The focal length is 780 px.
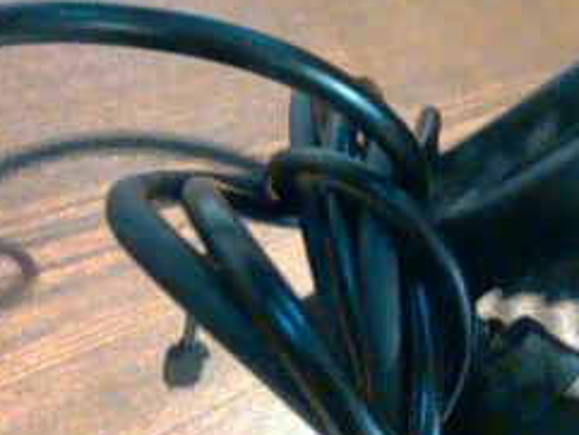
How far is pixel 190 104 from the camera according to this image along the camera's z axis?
1.268 feet

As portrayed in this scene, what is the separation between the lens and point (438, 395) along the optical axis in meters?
0.089

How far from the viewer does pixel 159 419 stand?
0.328m

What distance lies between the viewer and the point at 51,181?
1.131ft

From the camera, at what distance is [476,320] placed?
0.094m

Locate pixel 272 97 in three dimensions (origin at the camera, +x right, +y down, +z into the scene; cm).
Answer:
(-0.7, -6.0, 40.8)

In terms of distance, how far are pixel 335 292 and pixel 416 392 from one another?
0.016 meters

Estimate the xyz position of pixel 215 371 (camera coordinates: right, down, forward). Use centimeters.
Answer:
(-3.0, 6.6, 34.5)

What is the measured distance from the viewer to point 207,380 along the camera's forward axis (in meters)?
0.342

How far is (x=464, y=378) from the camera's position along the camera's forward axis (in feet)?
0.302

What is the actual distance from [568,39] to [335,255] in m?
0.511

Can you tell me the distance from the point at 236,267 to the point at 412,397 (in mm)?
25

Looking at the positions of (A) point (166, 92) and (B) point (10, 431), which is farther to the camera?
(A) point (166, 92)

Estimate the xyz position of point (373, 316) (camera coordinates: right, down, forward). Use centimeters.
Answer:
(1.0, 1.1, 8.9)

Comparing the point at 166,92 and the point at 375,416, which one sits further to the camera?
the point at 166,92

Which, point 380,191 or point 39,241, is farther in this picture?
point 39,241

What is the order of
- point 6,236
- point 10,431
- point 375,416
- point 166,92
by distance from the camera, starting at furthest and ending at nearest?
1. point 166,92
2. point 6,236
3. point 10,431
4. point 375,416

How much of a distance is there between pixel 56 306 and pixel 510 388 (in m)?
0.260

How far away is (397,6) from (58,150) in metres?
0.225

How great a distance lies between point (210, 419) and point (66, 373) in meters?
0.060

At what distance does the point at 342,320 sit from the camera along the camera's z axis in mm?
92

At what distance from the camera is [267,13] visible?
16.78 inches

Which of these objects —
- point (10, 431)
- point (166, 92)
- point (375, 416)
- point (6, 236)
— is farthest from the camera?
point (166, 92)
